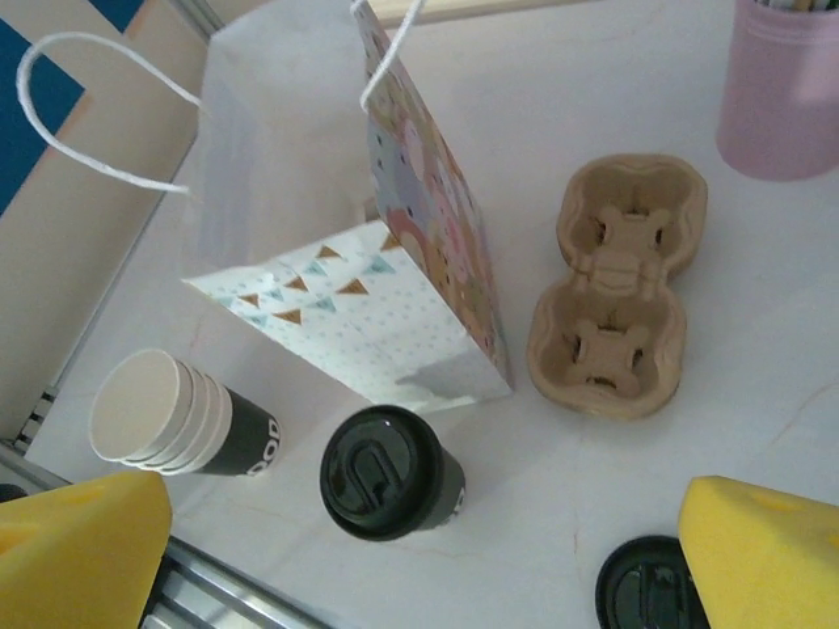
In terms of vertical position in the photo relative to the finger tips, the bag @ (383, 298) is further up.
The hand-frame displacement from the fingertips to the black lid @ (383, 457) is 2.5 cm to the left, 15.9 cm down and 18.5 cm forward.
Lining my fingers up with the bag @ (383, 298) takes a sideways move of 2.1 cm to the left.
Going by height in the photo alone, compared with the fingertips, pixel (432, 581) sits lower.
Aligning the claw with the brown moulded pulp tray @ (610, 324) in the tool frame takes 14.9 cm to the right and 11.8 cm down.
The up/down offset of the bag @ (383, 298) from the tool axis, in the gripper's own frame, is 4.4 cm down.
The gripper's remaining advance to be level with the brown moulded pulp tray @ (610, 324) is 29.3 cm.
